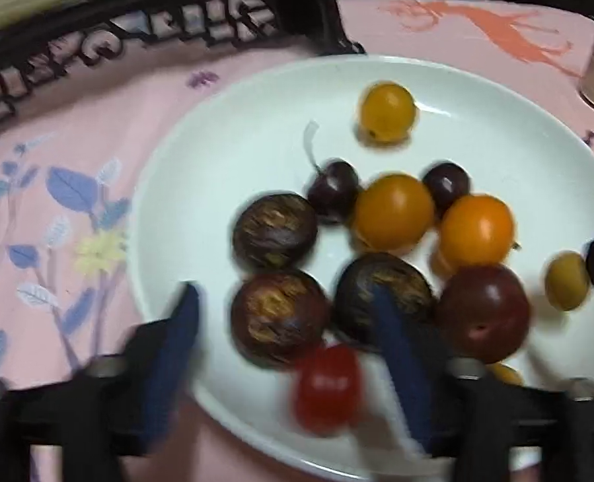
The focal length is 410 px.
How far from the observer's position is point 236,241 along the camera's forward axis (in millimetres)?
177

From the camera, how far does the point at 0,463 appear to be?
0.171ft

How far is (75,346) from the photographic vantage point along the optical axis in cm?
16.6

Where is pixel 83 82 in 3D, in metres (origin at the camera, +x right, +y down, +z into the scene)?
(-0.191, -0.136, 0.306)

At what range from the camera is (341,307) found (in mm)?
153

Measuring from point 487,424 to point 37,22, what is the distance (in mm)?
330

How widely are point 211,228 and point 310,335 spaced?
80mm

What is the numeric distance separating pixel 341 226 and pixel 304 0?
0.698 ft

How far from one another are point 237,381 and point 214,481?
0.142ft

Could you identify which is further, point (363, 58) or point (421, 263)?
point (363, 58)

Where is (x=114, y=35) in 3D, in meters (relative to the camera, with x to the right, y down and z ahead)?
(-0.142, -0.156, 0.262)

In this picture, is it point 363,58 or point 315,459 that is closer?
point 315,459

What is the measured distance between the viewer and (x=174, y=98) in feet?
0.948

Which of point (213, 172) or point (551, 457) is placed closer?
point (551, 457)

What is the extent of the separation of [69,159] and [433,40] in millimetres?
342

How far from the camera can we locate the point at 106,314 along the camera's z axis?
0.578 ft

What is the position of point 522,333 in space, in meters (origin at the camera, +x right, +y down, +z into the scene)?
(0.084, 0.037, 0.132)

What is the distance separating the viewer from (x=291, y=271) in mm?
164

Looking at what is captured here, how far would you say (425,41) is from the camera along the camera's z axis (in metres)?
0.347

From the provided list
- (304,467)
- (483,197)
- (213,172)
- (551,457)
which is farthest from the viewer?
(213,172)

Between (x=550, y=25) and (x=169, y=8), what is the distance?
1.506 feet

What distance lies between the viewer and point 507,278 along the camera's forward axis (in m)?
0.134

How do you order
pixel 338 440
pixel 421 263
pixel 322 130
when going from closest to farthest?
pixel 338 440 < pixel 421 263 < pixel 322 130
